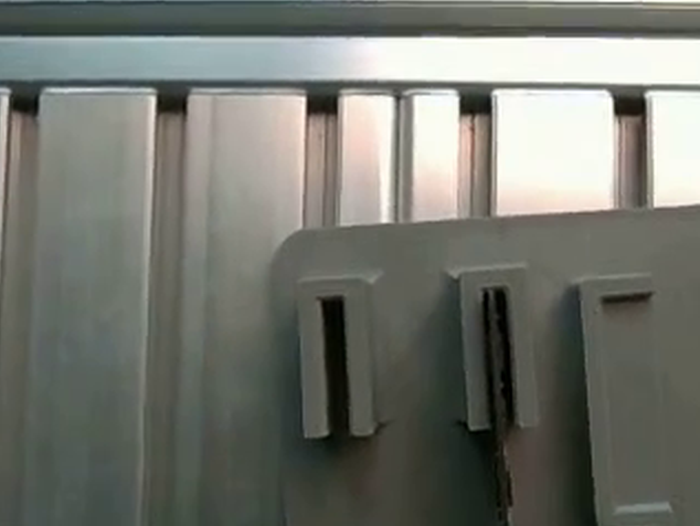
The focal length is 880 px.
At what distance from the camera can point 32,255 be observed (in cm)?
22.8

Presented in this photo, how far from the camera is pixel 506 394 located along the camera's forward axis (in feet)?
0.63

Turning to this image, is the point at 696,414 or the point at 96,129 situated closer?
the point at 696,414

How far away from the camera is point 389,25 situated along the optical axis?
22.7cm

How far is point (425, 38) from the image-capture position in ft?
0.74

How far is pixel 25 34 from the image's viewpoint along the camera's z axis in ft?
0.76

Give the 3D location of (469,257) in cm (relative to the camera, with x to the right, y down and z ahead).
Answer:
(2.9, -0.1, 21.5)

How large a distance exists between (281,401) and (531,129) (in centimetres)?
9.3

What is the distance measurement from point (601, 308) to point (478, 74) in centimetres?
6.8

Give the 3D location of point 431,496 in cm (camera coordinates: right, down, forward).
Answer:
(2.0, 5.7, 21.2)

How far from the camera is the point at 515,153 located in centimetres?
22.2

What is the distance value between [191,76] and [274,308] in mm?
64

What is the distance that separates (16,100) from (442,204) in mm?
115

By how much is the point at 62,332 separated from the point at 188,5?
90 millimetres

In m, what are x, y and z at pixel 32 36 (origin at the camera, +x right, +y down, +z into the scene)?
(-0.083, -0.059, 0.233)

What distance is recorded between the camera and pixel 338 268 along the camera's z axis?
0.713 ft

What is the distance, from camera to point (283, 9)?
22.8cm

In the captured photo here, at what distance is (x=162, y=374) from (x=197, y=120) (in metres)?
0.07

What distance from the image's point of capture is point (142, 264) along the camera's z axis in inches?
8.87
